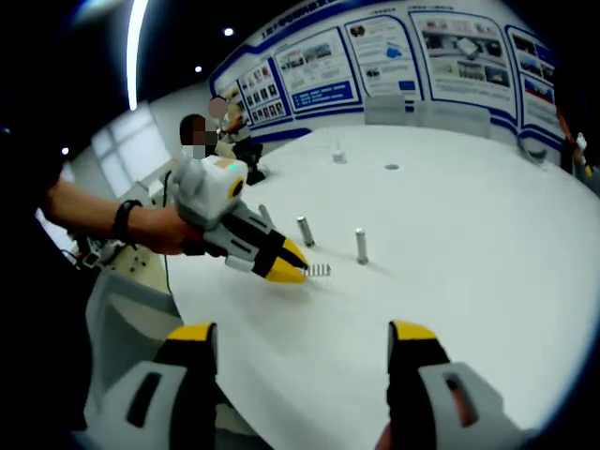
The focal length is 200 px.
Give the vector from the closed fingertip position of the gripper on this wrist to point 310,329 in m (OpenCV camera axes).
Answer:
(0.005, 0.056, 0.092)

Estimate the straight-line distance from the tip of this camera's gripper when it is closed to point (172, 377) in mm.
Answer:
96

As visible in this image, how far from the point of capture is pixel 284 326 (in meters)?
0.229

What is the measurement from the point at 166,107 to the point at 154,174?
63.38 inches

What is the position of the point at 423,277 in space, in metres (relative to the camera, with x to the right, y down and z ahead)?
(0.159, 0.060, 0.222)

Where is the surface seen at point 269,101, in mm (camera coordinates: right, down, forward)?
(-564, -2191, 2754)

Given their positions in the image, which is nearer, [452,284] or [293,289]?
[452,284]

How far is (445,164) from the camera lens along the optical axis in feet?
1.410

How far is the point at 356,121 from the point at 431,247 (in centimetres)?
237.7

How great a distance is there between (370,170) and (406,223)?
0.806 feet

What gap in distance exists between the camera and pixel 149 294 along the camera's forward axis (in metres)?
0.283

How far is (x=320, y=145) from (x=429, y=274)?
2.483 ft

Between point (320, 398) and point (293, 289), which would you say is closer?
point (320, 398)

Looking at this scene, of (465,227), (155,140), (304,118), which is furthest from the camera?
(155,140)

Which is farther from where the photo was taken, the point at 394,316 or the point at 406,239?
the point at 406,239

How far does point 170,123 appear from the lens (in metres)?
3.192

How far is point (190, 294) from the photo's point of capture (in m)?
0.317

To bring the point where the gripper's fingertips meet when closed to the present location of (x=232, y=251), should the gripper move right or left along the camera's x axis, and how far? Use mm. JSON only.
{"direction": "left", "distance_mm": 80}

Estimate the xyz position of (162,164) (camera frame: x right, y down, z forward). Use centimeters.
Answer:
(-312.8, -150.8, 338.7)

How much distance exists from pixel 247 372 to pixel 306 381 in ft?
0.239

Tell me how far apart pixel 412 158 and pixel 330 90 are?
2.178 meters

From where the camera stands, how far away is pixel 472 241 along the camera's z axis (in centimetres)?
22.8

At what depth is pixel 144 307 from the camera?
26.5 centimetres

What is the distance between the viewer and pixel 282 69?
2144 millimetres

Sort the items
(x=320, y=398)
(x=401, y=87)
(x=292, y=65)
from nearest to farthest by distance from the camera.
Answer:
(x=320, y=398), (x=401, y=87), (x=292, y=65)

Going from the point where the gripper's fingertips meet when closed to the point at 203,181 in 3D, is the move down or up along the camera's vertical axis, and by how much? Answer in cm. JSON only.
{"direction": "up", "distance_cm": 11.1}

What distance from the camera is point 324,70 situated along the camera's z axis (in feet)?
5.996
